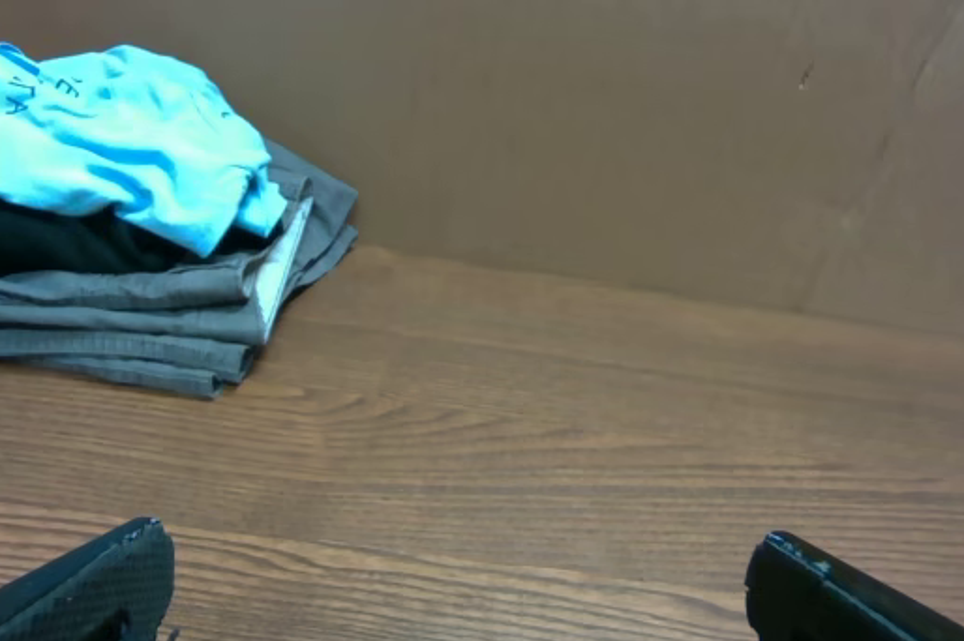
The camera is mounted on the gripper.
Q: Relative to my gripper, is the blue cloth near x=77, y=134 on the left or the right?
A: left
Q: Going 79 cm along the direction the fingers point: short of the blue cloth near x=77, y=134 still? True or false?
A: false
